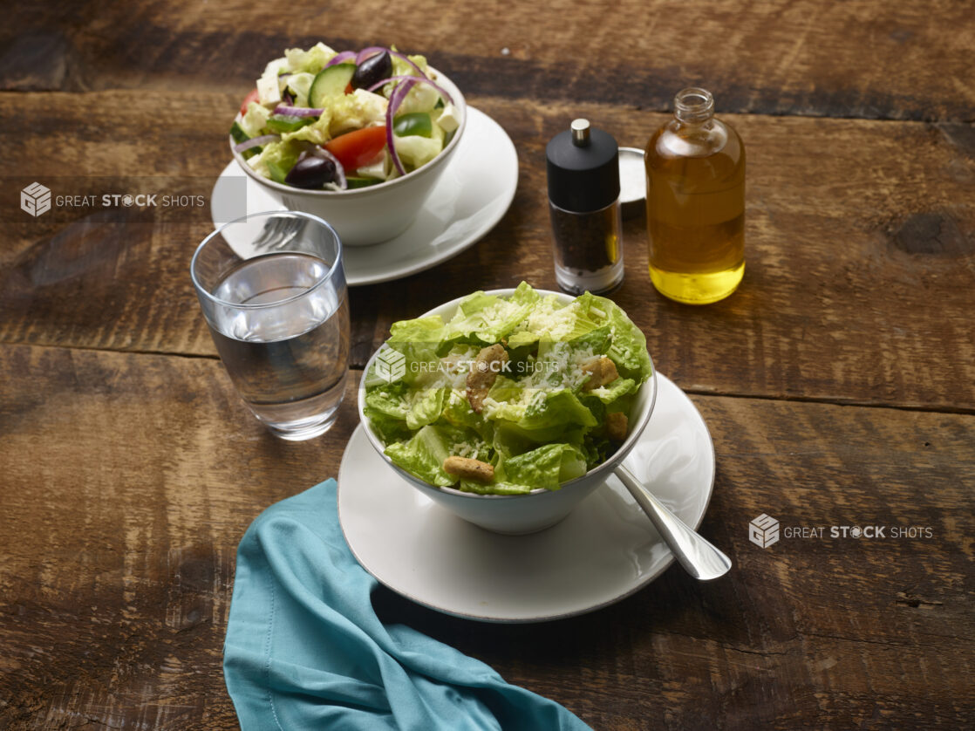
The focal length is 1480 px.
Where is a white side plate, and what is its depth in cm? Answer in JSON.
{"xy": [540, 557], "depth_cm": 78.1}
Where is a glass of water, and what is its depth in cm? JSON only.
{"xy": [278, 316], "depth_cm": 86.5}
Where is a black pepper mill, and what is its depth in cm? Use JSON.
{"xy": [584, 208], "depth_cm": 91.6}
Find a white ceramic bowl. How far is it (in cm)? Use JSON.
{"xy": [535, 500], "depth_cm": 73.6}
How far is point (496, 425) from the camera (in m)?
0.758
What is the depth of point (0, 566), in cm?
83.9
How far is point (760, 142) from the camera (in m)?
1.042
